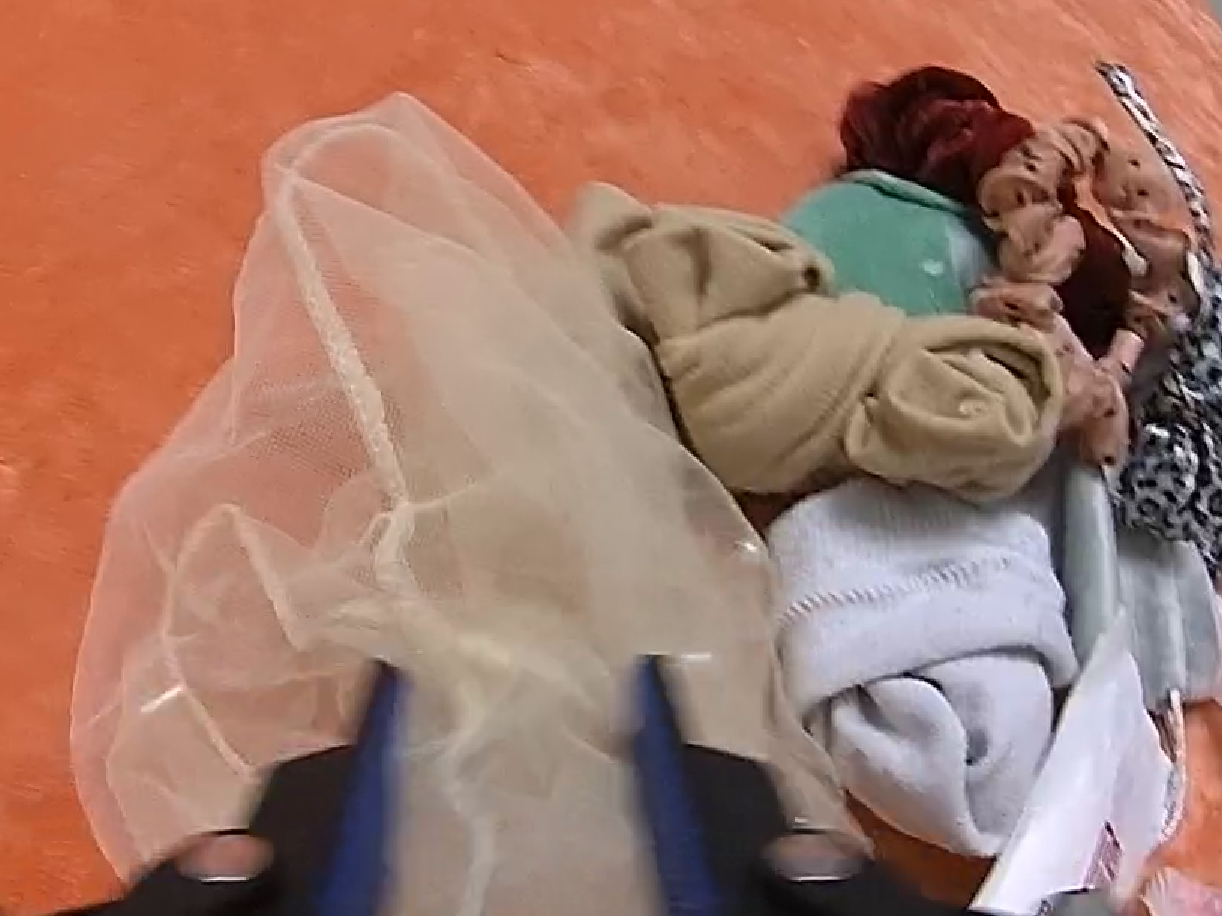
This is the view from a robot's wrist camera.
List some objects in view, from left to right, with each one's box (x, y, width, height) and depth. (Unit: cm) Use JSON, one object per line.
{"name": "beige rolled fabric", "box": [571, 184, 492, 317], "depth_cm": 15.1}
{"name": "white rolled sock", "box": [769, 477, 308, 379], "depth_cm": 13.8}
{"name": "green rolled cloth", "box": [783, 171, 208, 144], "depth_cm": 18.2}
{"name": "dark red scrunchie", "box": [840, 66, 292, 291], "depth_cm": 19.2}

